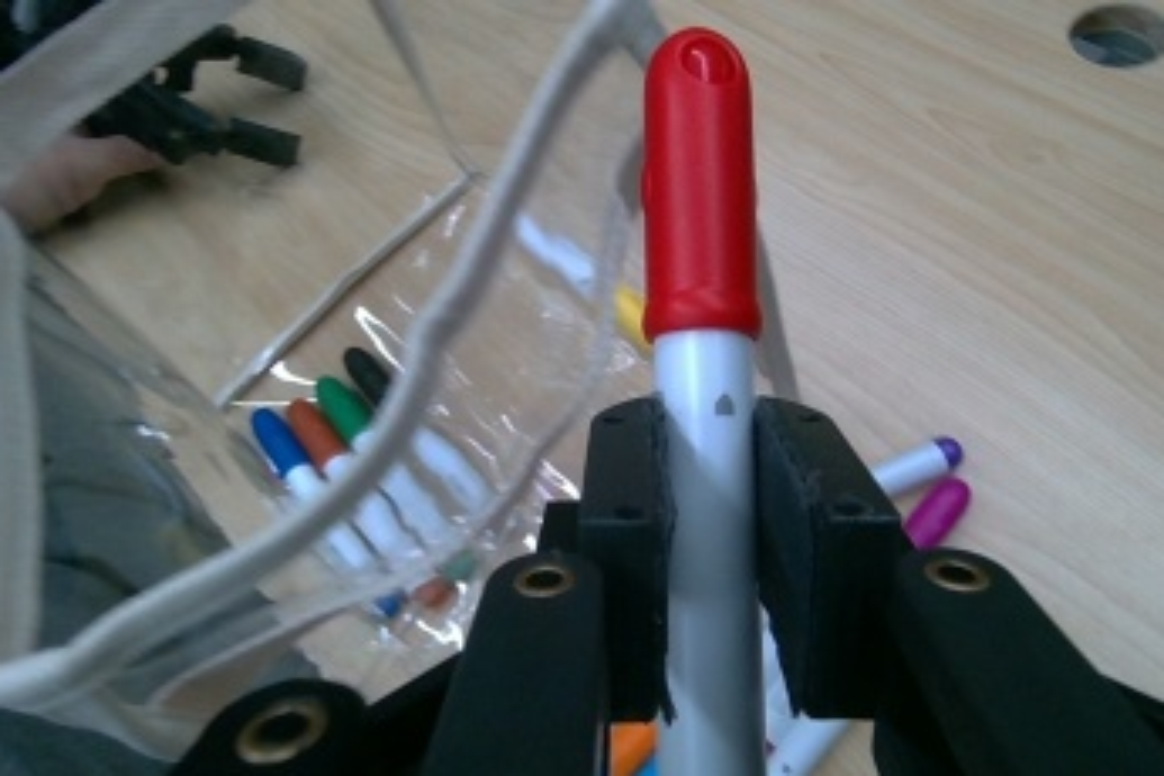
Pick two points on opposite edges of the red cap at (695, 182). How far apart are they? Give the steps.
Real size ~ 1.8 cm
Edges: (642, 184), (753, 181)
Apparent size = sqrt((753 - 642)**2 + (184 - 181)**2) = 111 px
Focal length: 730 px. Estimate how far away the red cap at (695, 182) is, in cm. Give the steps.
Depth = focal length * real size / apparent size = 730 * 1.8 / 111 = 11.8 cm
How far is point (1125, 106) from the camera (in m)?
0.373
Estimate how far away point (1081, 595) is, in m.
0.279
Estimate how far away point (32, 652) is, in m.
0.128
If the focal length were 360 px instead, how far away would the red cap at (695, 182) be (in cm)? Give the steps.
Depth = focal length * real size / apparent size = 360 * 1.8 / 111 = 5.8 cm
